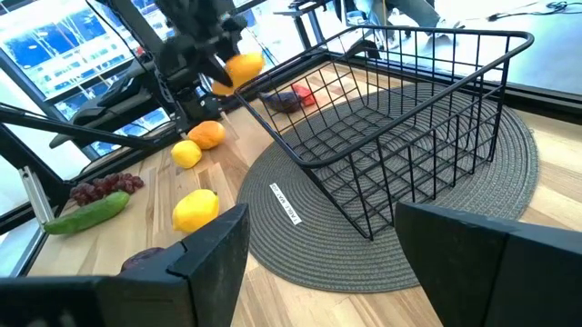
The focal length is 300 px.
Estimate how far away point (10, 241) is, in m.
0.62
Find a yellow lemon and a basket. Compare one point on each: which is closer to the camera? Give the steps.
Yellow lemon: at (196, 208), depth ≈ 38.7 cm
Basket: at (393, 101), depth ≈ 49.3 cm
Compare the depths: 38.7 < 49.3
Answer: yellow lemon
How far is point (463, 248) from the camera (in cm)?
7.0
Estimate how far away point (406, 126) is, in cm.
42.1
